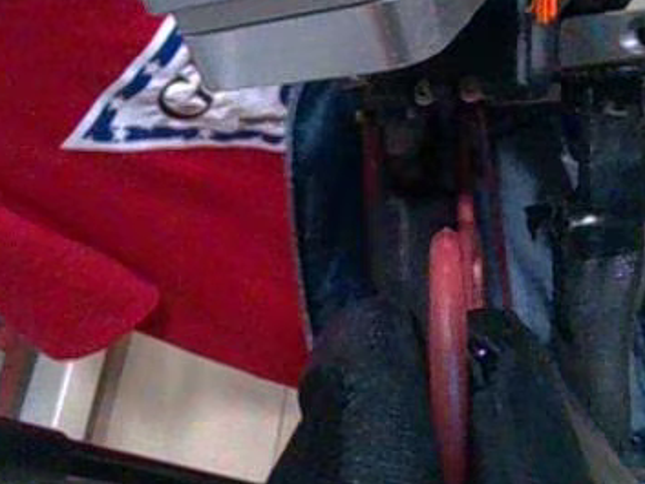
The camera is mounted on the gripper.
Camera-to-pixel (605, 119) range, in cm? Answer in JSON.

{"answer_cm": 13.9}

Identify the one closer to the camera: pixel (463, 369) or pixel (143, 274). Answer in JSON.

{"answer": "pixel (463, 369)"}

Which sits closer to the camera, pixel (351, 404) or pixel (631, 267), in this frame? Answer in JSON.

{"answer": "pixel (351, 404)"}

